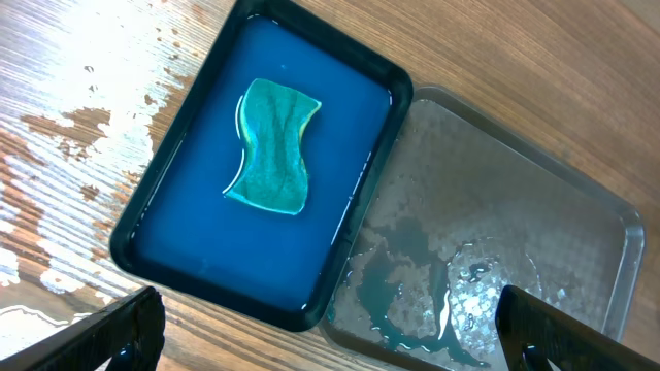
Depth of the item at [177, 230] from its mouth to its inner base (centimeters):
3
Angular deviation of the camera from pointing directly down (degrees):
16
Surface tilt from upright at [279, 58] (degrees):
89
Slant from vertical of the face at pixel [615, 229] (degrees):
89
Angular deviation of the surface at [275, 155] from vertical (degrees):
90
